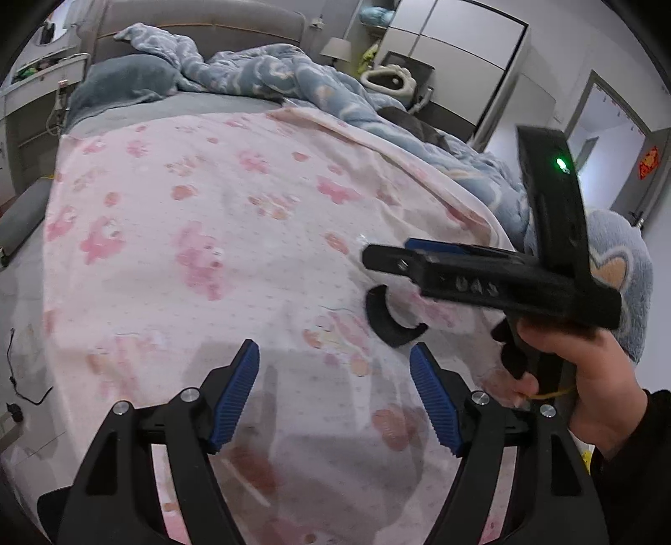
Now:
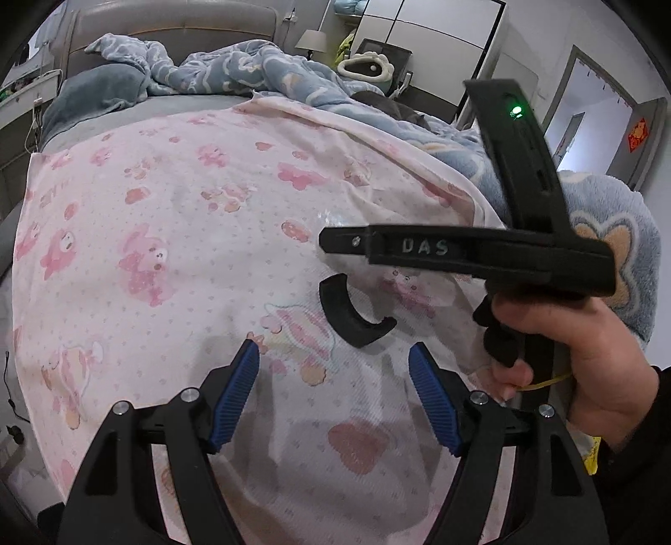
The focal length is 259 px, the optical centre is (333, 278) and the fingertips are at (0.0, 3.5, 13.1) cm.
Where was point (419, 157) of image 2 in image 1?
[445, 183]
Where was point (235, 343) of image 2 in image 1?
[295, 338]
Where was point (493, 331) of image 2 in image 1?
[509, 347]
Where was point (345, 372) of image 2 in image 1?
[384, 367]
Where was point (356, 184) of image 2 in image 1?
[388, 203]
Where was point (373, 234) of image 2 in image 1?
[425, 267]
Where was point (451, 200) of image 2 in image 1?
[470, 225]
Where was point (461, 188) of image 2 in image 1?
[481, 215]
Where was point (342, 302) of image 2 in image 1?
[380, 309]
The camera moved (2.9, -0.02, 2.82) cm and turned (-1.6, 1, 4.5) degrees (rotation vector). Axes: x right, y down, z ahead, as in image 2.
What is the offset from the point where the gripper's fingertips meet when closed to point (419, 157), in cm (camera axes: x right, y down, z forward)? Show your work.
Match in image 1: (445, 183)
Lens distortion: too large to triangulate
Estimated depth ≈ 26.9 cm
Right of the camera ≈ 10.2 cm
Down from the camera ≈ -14.3 cm
From the fingertips = (right, down, depth) - fingertips = (10.2, -14.3, 26.9) - (0.0, 3.5, 13.1) = (10.2, -17.8, 13.8) cm
Between the fingers? no
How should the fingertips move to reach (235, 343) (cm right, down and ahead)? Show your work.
Match in image 1: (295, 338)
Lens distortion: too large to triangulate
Estimated depth ≈ 13.0 cm
Right of the camera ≈ -5.3 cm
Down from the camera ≈ 3.6 cm
From the fingertips = (right, down, depth) - fingertips = (-5.3, 3.6, 13.0) - (0.0, 3.5, 13.1) = (-5.3, 0.1, -0.1) cm
Between the fingers? no
